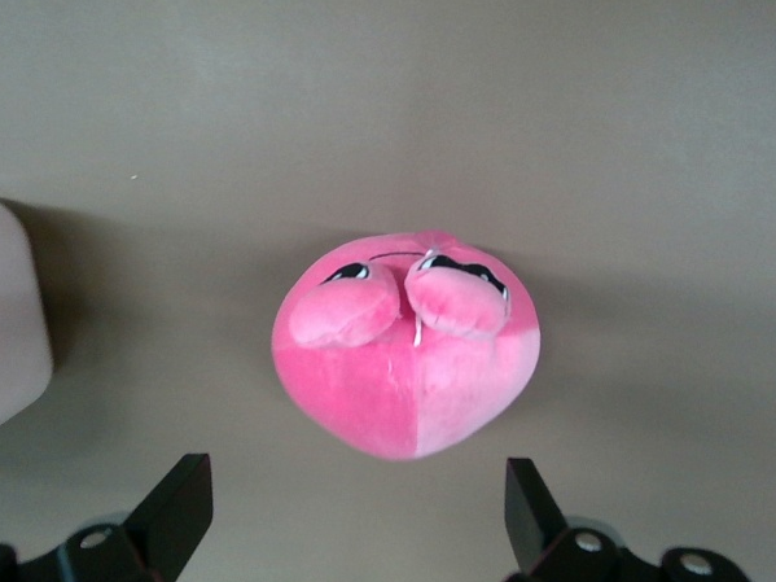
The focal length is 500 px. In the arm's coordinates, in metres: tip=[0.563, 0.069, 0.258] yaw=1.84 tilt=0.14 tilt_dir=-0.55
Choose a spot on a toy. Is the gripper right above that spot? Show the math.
Toy: pixel (407, 351)
Where the gripper would land: (397, 348)
Gap right in the picture ≈ 0.006 m
Gap up in the picture ≈ -0.002 m
Picture right, in the arm's axes = (cos(yaw), sin(yaw)) = (cos(1.84), sin(1.84)) = (-0.266, 0.964)
Picture up, in the arm's axes = (-sin(yaw), cos(yaw)) = (-0.964, -0.266)
Move = gap right × picture right + gap up × picture up = 0.006 × (-0.266, 0.964) + (-0.002) × (-0.964, -0.266) = (0.000, 0.006) m
New position = tip + move = (0.563, 0.069) + (0.000, 0.006) = (0.563, 0.075) m
Length of the move = √(0.000² + 0.006²) = 0.006 m
Lined up (within 0.02 m)? 0.006 < 0.02, so yes
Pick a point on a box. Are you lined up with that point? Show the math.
Box: pixel (5, 323)
Where the gripper would land: (397, 348)
Gap right in the picture ≈ -0.322 m
Gap up in the picture ≈ -0.013 m (measured parallel to the ground, though from here the point appears above the landing spot)
Picture right, in the arm's axes = (cos(yaw), sin(yaw)) = (cos(1.84), sin(1.84)) = (-0.266, 0.964)
Picture up, in the arm's axes = (-sin(yaw), cos(yaw)) = (-0.964, -0.266)
Move = gap right × picture right + gap up × picture up = -0.322 × (-0.266, 0.964) + (-0.013) × (-0.964, -0.266) = (0.098, -0.307) m
New position = tip + move = (0.563, 0.069) + (0.098, -0.307) = (0.661, -0.238) m
Length of the move = √(0.098² + (-0.307)²) = 0.322 m
Lined up (within 0.02 m)? 0.322 ≥ 0.02, so no
